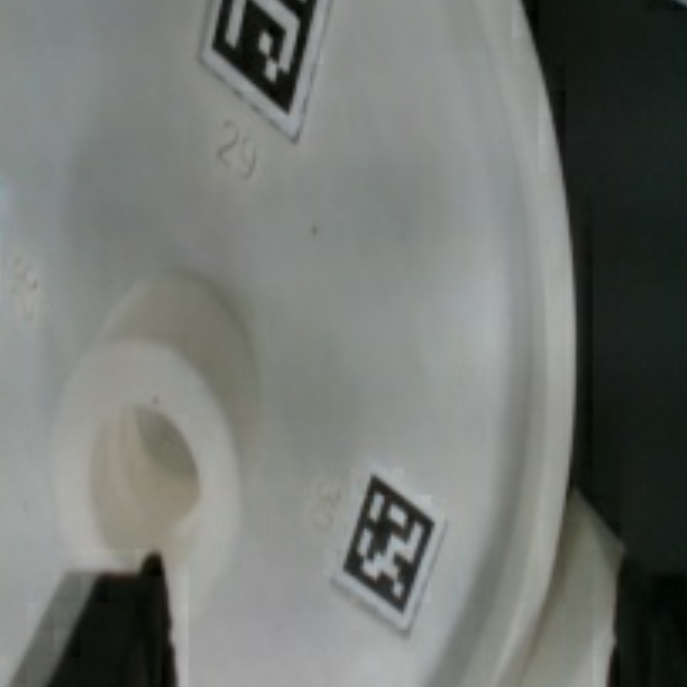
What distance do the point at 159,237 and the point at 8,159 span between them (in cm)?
3.8

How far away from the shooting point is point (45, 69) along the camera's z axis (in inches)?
5.10

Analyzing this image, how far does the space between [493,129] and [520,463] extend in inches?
2.06

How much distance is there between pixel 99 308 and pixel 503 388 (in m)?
0.108

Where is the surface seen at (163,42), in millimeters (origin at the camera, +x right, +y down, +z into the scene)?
(-43, -40, 128)

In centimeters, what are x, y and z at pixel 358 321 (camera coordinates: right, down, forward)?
(0.4, -0.3, 14.1)

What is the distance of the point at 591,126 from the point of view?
0.436 feet

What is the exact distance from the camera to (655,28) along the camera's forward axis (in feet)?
0.419

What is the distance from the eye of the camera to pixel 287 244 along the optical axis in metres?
0.137

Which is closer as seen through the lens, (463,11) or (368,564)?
(463,11)

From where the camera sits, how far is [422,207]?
134 mm

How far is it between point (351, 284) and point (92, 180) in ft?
0.219

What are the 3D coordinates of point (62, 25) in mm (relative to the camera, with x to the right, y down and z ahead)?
(-67, -42, 127)

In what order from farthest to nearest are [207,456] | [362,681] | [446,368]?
[362,681]
[446,368]
[207,456]

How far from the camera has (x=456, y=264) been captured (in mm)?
137

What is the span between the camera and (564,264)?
125mm

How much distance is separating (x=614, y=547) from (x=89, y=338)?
0.482ft

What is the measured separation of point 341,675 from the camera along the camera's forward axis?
165 millimetres

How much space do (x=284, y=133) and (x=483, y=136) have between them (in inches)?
1.92

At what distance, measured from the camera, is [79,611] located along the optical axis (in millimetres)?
74

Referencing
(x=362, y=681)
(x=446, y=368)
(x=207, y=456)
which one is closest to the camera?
(x=207, y=456)

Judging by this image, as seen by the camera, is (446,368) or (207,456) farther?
(446,368)

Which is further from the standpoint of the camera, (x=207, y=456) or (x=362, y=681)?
(x=362, y=681)
